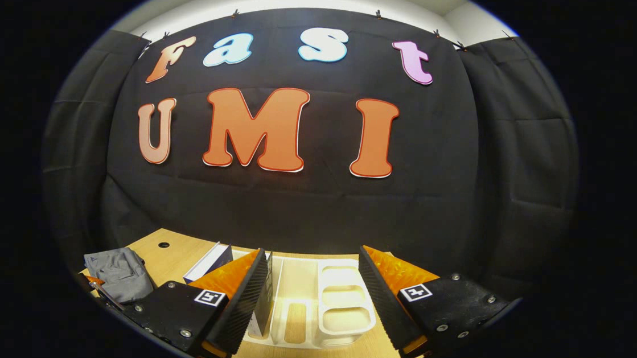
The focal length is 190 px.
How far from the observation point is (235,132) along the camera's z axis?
1.781 feet

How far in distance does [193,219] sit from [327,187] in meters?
0.58

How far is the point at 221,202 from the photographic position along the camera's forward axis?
610 mm

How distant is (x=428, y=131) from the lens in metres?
0.57

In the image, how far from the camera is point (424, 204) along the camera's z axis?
640 millimetres

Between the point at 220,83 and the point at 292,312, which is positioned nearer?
the point at 292,312

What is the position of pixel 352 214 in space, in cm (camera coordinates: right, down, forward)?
(12.3, 14.6, 63.8)

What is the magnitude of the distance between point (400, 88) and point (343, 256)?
0.75m

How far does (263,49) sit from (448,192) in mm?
973

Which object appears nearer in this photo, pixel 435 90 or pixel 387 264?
pixel 387 264

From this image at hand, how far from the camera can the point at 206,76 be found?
49.5 centimetres

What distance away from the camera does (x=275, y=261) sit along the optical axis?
0.37 meters

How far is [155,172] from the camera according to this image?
561 mm

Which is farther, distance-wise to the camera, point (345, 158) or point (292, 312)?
point (345, 158)

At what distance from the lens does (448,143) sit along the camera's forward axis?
58.7cm

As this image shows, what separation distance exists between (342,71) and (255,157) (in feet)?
1.47

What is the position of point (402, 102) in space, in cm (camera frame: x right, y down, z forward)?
(30.4, -30.3, 54.8)
